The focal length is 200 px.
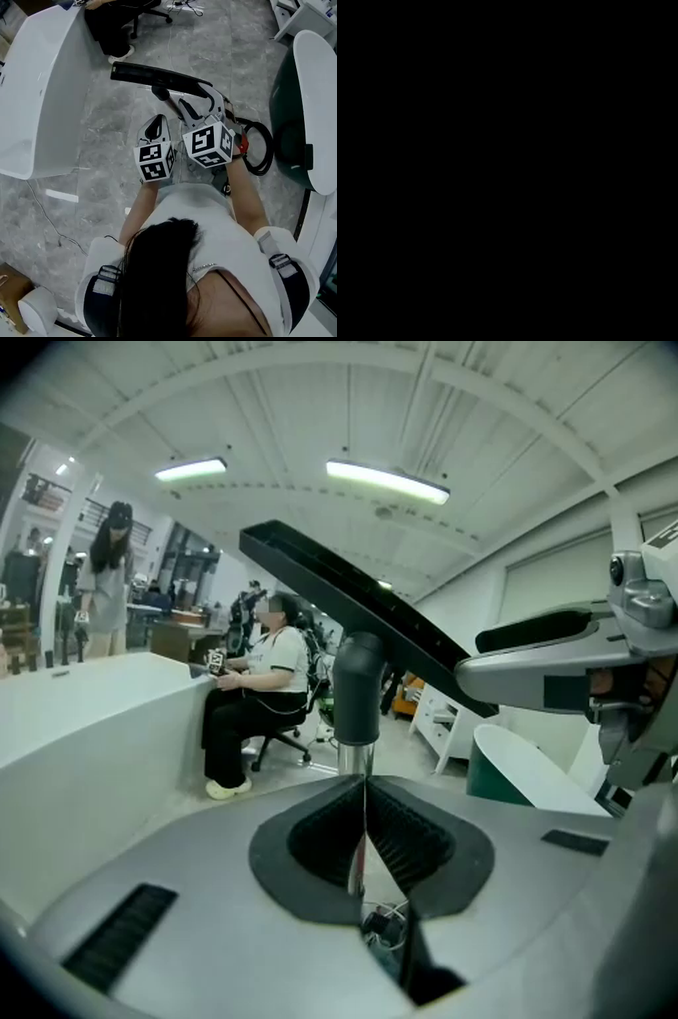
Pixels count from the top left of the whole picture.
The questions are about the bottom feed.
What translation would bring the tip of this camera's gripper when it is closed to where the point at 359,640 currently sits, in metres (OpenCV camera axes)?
(-0.006, -0.080, 0.037)

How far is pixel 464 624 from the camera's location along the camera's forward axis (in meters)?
2.660

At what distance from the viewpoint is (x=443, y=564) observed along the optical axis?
3.241 metres

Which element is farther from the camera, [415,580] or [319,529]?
[415,580]

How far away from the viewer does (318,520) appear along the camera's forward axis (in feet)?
9.833

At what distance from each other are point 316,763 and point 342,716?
153.8 cm

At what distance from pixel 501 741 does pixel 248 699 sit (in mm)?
1719

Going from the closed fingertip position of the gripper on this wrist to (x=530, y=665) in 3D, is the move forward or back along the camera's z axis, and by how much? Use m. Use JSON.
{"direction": "back", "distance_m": 0.043}

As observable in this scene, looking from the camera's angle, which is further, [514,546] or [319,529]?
[319,529]

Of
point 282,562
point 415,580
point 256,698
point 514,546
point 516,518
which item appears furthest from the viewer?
point 415,580

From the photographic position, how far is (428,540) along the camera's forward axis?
103.65 inches

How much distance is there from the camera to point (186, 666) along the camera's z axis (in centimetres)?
126.2

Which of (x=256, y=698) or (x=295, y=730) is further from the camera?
(x=295, y=730)

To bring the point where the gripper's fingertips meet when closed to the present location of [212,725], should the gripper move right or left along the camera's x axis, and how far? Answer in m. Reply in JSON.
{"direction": "left", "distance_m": 0.716}

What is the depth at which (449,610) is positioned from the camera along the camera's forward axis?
3256 mm

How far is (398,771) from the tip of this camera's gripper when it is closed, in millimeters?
1802

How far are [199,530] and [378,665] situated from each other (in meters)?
5.795

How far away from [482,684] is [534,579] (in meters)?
2.730

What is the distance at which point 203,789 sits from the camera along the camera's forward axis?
0.987 metres

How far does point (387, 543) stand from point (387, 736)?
10.982 feet

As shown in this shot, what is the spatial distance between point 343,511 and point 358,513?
232 mm

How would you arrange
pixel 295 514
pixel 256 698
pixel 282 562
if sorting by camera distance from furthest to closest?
1. pixel 295 514
2. pixel 256 698
3. pixel 282 562

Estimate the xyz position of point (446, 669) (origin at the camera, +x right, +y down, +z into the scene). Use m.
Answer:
(0.087, -0.008, 0.148)

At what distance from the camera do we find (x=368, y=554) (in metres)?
3.929

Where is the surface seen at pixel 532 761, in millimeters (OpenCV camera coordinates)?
(1280, 566, 927)

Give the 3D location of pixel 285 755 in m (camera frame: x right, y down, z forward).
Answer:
(-0.431, 0.601, 1.528)

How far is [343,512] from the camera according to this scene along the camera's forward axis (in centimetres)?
253.7
